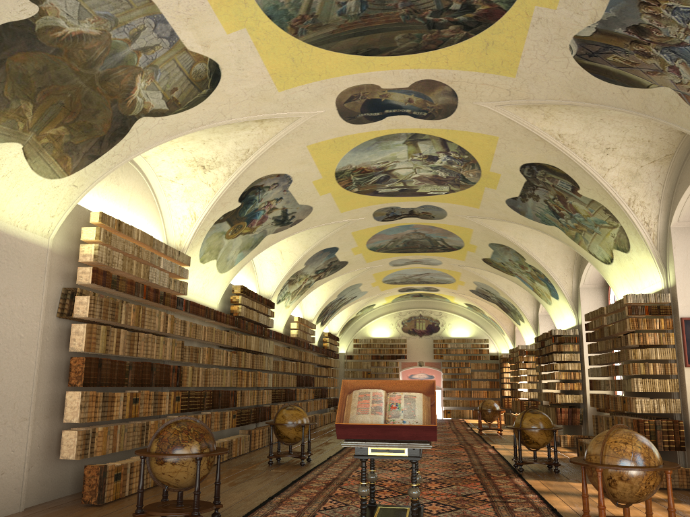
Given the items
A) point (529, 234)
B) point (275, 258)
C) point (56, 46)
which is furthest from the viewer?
point (275, 258)

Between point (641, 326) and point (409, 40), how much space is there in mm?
7462

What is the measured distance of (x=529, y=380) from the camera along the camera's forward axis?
89.8 feet

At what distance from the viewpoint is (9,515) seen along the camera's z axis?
8600 mm

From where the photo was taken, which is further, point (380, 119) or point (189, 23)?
point (380, 119)

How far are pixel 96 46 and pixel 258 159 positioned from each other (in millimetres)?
5378

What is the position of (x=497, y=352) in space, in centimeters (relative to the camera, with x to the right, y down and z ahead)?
(957, 514, 3746)

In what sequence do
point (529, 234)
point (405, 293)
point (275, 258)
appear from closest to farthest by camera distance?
point (529, 234)
point (275, 258)
point (405, 293)

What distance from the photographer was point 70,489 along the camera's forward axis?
1028cm

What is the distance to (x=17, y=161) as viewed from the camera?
333 inches

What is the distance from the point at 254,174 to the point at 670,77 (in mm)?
8573

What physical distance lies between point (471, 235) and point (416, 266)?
7.23 m

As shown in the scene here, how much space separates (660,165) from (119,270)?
1075 centimetres

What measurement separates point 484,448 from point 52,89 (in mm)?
15439

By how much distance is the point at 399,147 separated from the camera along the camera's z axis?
14.2 m

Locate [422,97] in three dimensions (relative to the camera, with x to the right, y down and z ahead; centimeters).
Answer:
(153, -341, 1174)

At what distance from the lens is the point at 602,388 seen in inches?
563

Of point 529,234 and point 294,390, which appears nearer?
point 529,234

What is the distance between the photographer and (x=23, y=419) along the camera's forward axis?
901cm

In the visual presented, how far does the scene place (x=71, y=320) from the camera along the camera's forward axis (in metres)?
10.4

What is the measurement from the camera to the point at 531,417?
543 inches

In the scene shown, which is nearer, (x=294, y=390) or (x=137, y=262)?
(x=137, y=262)

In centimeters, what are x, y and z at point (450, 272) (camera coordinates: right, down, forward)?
(508, 9, 2880)
